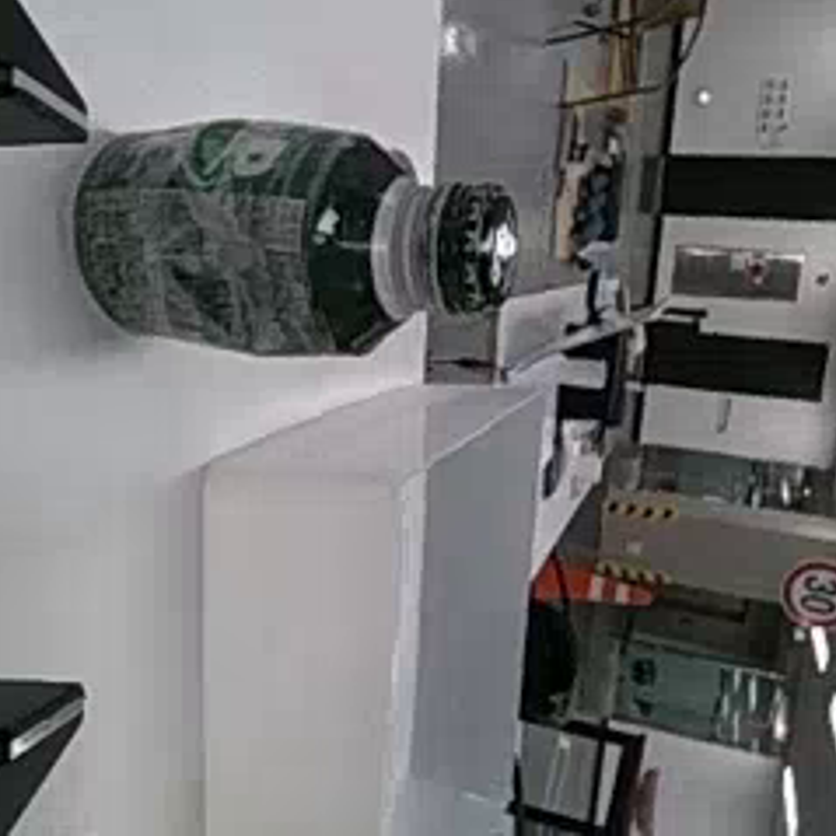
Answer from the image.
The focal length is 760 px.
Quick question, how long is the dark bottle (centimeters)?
~13.0cm.
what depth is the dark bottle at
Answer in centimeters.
~20.8cm.
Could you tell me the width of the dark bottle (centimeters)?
~6.5cm.
